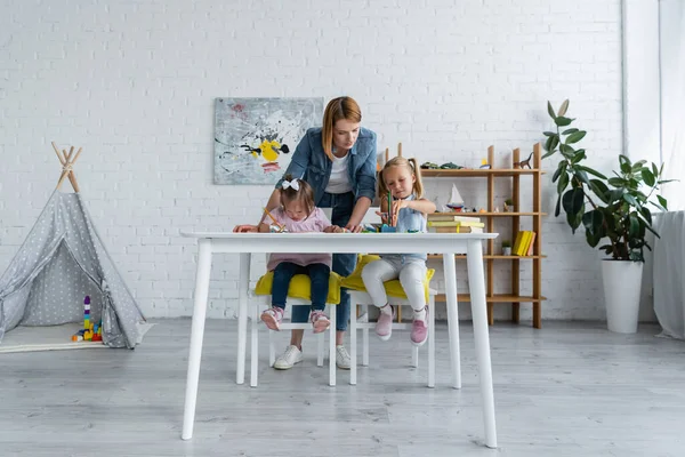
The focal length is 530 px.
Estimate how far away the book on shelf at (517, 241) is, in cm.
393.0
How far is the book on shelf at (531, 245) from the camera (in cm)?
388.3
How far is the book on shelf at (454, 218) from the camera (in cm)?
205.7
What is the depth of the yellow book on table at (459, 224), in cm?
203.1
